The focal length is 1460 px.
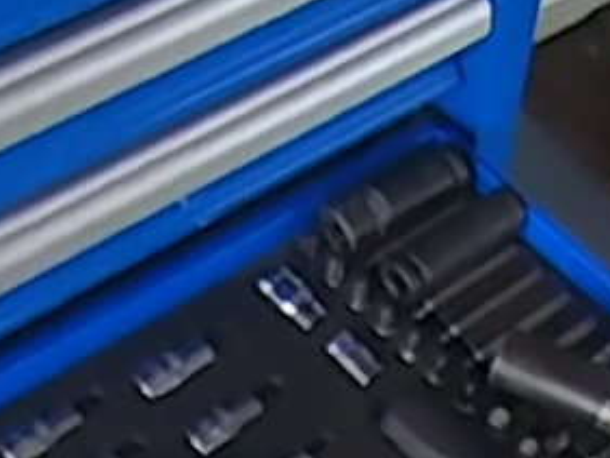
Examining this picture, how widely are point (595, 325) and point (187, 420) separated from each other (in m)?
0.208

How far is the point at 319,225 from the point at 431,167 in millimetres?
67

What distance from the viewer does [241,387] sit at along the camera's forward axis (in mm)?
694

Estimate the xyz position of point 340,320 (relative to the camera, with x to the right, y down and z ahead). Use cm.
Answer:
(1.7, 4.5, 71.0)

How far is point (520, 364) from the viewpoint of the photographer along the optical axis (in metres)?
0.666

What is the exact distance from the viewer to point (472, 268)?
749 millimetres

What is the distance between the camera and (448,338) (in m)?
0.705

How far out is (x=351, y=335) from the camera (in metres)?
0.703

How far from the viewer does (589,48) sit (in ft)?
5.322

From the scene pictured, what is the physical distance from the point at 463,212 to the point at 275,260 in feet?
0.344

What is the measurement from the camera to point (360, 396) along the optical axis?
2.239 feet

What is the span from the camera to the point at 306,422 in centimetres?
67.8

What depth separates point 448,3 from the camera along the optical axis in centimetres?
70.3

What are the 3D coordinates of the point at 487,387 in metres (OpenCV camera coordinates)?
(0.086, 0.075, 0.681)

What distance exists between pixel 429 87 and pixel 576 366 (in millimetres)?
185

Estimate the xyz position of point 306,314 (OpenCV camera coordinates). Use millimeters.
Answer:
(1, 42, 714)
